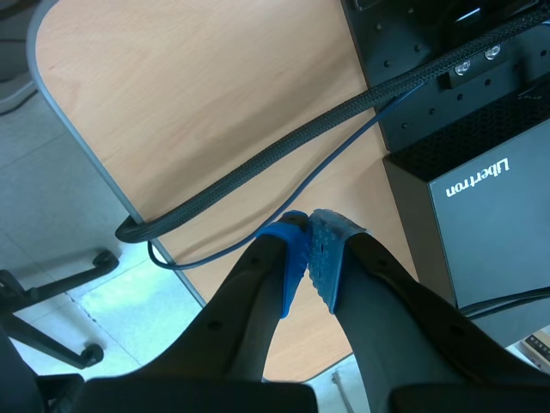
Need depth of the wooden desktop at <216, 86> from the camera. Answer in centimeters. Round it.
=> About 28 cm.
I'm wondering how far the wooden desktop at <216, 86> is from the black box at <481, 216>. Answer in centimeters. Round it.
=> About 25 cm.
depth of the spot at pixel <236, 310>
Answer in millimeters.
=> About 74 mm.
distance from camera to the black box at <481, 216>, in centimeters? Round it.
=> About 29 cm.
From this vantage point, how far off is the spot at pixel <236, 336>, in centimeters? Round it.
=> About 7 cm.
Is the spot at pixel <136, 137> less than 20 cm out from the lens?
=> No.
